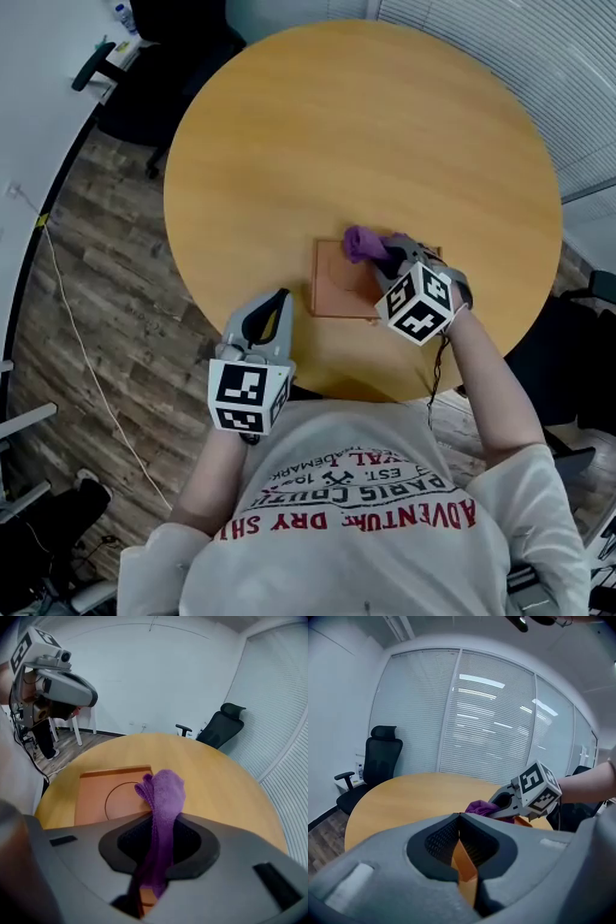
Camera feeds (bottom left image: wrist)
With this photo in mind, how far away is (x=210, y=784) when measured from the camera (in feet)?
0.988

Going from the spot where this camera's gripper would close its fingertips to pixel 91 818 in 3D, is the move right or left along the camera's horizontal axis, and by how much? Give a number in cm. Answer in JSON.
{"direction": "left", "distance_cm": 9.7}

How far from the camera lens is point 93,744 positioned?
163.3 centimetres

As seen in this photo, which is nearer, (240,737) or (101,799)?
(101,799)

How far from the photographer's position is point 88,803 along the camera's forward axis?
0.413 ft

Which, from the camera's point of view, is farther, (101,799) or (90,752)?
(90,752)

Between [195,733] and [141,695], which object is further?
[195,733]

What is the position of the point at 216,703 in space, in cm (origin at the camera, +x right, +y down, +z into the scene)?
(102.3, -112.9, 109.1)

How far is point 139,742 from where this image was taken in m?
0.413

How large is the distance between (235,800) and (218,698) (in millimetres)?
1681

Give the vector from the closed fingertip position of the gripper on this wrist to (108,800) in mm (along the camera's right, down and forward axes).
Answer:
(-78, -2, 29)

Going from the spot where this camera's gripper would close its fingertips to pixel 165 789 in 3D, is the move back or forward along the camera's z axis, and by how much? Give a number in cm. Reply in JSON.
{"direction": "back", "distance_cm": 1.9}

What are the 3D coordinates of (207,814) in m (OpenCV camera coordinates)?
(0.146, 0.126, 0.215)

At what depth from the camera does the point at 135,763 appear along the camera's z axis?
31.2 centimetres

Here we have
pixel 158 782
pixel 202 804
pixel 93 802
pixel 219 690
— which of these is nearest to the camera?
pixel 158 782

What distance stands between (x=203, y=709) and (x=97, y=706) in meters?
2.065

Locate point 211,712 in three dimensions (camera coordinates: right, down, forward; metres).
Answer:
(1.018, -1.047, 1.282)

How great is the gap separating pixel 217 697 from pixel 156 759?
1718mm

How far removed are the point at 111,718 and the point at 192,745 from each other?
186.0 cm

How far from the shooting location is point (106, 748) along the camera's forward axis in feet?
1.117

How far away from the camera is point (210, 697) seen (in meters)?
1.105

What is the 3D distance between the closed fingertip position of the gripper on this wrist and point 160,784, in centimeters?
3.9

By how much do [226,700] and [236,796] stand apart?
147.1 cm

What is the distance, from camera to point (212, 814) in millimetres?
216

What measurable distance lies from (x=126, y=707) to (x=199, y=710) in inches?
52.84

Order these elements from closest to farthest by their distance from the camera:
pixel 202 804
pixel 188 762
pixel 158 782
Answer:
pixel 158 782
pixel 202 804
pixel 188 762

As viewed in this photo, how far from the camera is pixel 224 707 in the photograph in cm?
76.7
